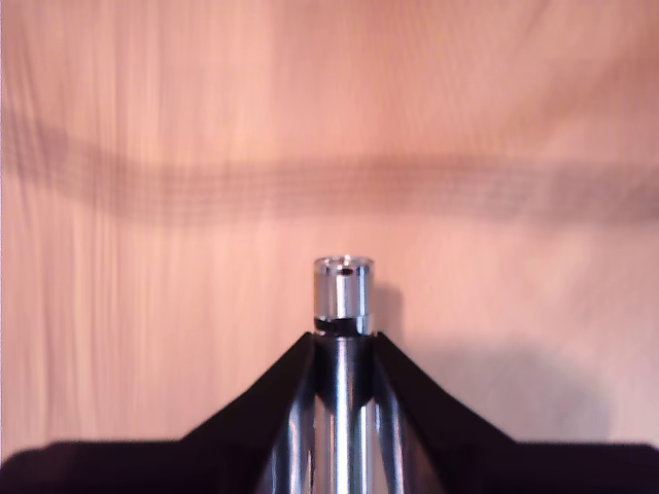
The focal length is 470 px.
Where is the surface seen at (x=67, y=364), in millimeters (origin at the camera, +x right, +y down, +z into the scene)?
(-99, 44, 174)

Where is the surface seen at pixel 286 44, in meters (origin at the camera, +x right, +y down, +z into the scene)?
(-0.018, -0.075, 0.173)

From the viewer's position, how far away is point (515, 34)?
174 millimetres

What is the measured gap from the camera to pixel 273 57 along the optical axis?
173mm

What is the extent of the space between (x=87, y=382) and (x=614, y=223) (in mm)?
205

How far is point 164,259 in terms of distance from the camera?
17.4cm

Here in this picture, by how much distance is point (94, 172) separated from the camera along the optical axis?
0.173 meters

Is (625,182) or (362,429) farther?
(625,182)

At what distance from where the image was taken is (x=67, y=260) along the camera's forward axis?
17.4 centimetres

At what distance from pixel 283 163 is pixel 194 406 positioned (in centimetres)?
9.6

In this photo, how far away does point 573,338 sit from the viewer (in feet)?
0.580

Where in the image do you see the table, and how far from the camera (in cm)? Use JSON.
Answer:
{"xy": [154, 125], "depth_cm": 17.3}

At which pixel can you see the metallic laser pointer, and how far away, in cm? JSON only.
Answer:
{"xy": [342, 294], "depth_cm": 11.0}

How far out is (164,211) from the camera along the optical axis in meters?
0.174

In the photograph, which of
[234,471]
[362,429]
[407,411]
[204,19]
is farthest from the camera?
[204,19]

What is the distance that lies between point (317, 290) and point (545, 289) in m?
0.103

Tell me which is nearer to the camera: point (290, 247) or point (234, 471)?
point (234, 471)

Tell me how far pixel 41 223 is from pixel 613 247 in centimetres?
21.2

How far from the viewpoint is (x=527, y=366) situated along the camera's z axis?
0.579 feet
